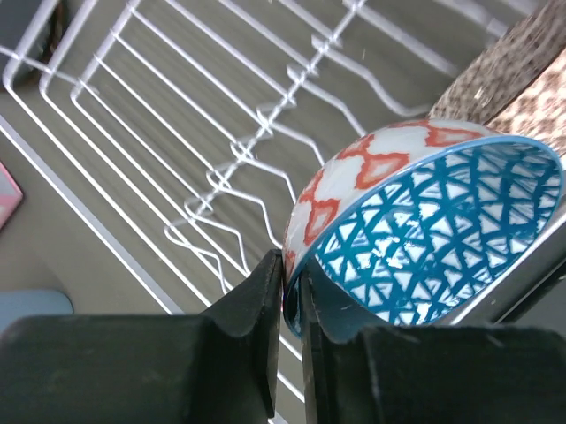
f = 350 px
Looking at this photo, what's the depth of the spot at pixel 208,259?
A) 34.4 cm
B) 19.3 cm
A)
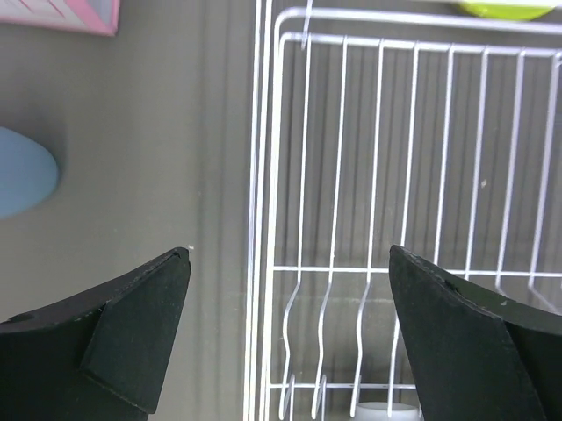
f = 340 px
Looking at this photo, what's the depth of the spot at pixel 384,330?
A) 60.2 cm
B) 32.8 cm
B)
